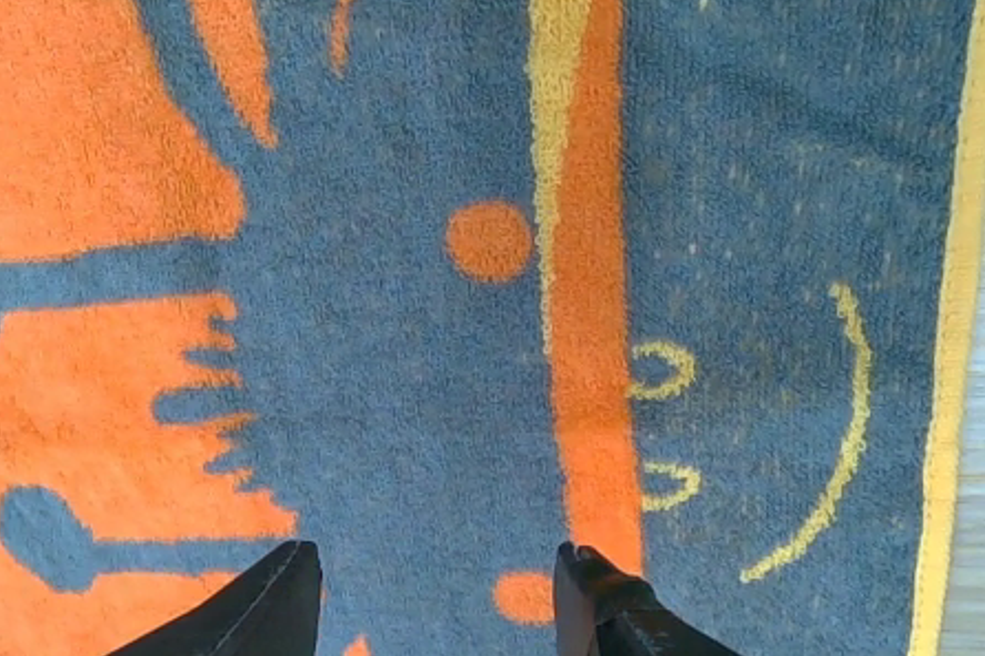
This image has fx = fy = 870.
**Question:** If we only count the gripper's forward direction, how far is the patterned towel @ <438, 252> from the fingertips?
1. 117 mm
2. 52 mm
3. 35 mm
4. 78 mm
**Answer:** 4.

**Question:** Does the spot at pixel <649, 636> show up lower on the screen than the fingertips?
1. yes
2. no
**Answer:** 1.

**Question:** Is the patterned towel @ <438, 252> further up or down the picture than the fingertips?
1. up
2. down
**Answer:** 1.

